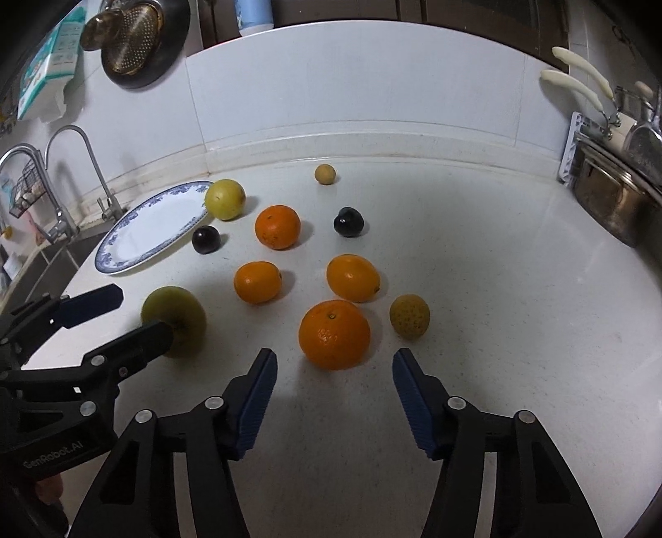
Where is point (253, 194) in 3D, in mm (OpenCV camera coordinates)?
(-111, -123, 318)

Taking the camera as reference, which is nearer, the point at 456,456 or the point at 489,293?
the point at 456,456

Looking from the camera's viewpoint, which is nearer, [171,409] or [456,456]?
[456,456]

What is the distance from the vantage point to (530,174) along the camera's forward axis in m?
0.35

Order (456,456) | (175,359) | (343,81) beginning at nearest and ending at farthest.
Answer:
(456,456) < (175,359) < (343,81)

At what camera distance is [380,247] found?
0.725ft

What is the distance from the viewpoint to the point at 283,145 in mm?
376

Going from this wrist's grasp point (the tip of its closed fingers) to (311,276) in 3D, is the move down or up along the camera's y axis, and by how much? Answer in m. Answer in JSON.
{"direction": "up", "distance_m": 0.044}

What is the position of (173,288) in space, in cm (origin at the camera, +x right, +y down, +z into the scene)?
(-10.5, 0.2, 14.3)

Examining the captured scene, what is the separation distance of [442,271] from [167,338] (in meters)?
0.20

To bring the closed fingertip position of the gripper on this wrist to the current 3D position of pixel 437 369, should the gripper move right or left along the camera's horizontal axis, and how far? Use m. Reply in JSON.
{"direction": "right", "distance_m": 0.062}

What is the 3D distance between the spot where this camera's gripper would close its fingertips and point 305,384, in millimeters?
31

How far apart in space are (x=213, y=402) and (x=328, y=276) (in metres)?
0.12

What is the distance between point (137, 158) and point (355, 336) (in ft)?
1.93

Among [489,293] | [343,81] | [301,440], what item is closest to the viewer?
[301,440]

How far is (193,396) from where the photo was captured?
13.6cm

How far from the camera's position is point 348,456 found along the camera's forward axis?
0.364 feet

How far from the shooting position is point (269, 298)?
17.9cm

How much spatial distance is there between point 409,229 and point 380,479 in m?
0.21

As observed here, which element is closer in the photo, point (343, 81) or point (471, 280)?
point (471, 280)

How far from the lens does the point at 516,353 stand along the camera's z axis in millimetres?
138

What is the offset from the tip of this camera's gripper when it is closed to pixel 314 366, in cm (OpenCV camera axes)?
(-1.4, 1.3, 2.0)

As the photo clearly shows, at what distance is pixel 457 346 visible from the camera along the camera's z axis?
150mm

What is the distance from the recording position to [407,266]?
0.20 meters

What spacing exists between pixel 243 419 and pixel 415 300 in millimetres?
117

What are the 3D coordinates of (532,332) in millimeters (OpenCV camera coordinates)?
(148, 36, 146)

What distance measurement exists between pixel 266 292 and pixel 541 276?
9.61 inches
